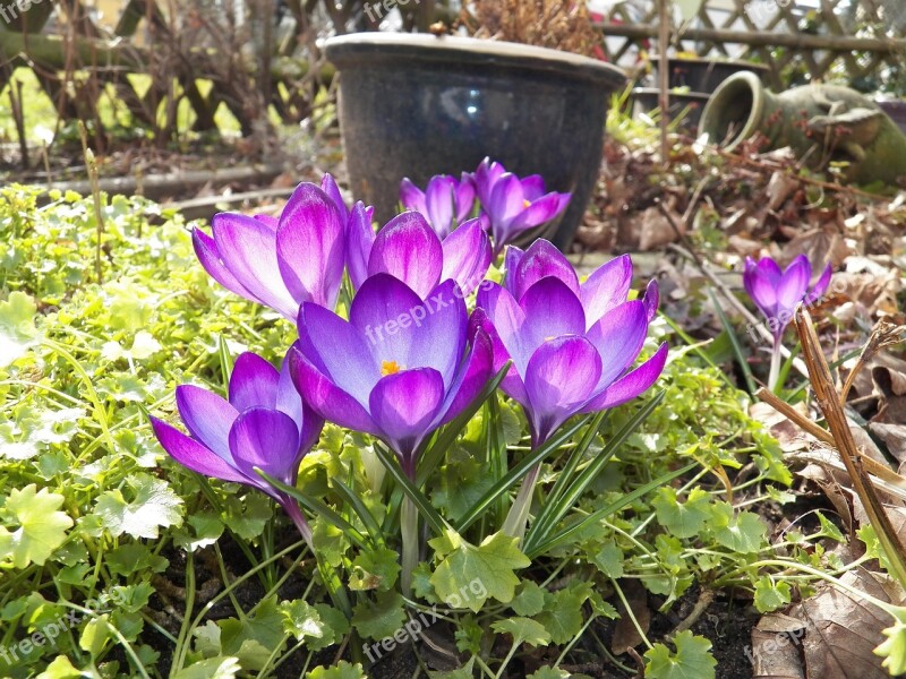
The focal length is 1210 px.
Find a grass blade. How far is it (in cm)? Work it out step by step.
Position in the image: (608, 509)
Opposite edges: (527, 555), (697, 462)
Apparent size = sqrt((697 - 527)**2 + (555 - 462)**2) = 194 px
True size ~ 6.7 cm
Distance from the camera = focal length * true size / apparent size = 1210 * 6.7 / 194 = 41.8 cm
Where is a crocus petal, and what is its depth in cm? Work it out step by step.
Position in the image: (312, 246)
Opposite edges: (307, 183), (316, 303)
Apparent size = sqrt((316 - 307)**2 + (303 - 183)**2) = 120 px
True size ~ 3.8 cm
Distance from the camera = focal length * true size / apparent size = 1210 * 3.8 / 120 = 38.3 cm
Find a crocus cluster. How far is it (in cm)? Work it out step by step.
Position in the image: (407, 328)
Opposite edges: (153, 423), (656, 288)
Apparent size = sqrt((656 - 153)**2 + (423 - 288)**2) = 521 px
True size ~ 16.1 cm
Distance from the camera = focal length * true size / apparent size = 1210 * 16.1 / 521 = 37.4 cm
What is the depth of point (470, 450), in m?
0.448
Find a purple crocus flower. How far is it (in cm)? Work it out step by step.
Position in the image: (566, 335)
Opposite edges: (505, 260), (625, 401)
Apparent size = sqrt((625 - 505)**2 + (401 - 260)**2) = 185 px
True size ~ 5.7 cm
Distance from the camera = focal length * true size / apparent size = 1210 * 5.7 / 185 = 37.3 cm
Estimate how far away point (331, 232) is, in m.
0.383
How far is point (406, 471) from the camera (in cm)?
37.0
